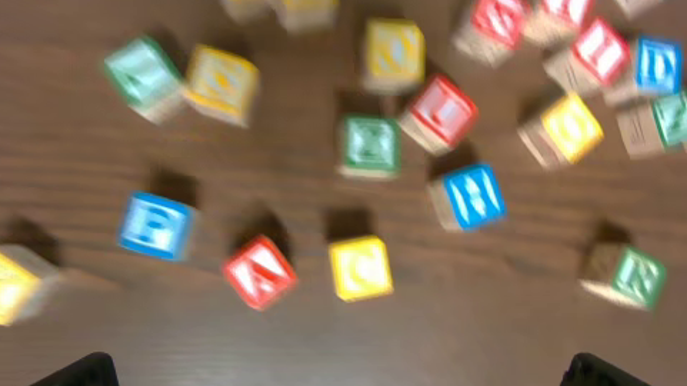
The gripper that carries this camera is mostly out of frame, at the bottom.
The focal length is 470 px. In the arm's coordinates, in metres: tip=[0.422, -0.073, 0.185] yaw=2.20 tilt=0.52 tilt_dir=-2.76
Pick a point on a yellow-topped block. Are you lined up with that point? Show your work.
Yellow-topped block: pixel (363, 279)
Going straight down, the gripper lands at: (288, 286)
Offset right in the picture ≈ 0.041 m
Offset up in the picture ≈ 0.006 m
Picture right, in the arm's axes = (cos(yaw), sin(yaw)) = (cos(2.20), sin(2.20)) = (-0.589, 0.808)
Picture up, in the arm's axes = (-sin(yaw), cos(yaw)) = (-0.808, -0.589)
Move = offset right * picture right + offset up * picture up = 0.041 * (-0.589, 0.808) + 0.006 * (-0.808, -0.589) = (-0.029, 0.030) m
New position = tip + move = (0.422, -0.073) + (-0.029, 0.030) = (0.393, -0.043) m
Length of the move = sqrt((-0.029)^2 + 0.030^2) = 0.042 m
Lined up (within 0.02 m)? 0.042 >= 0.02, so no
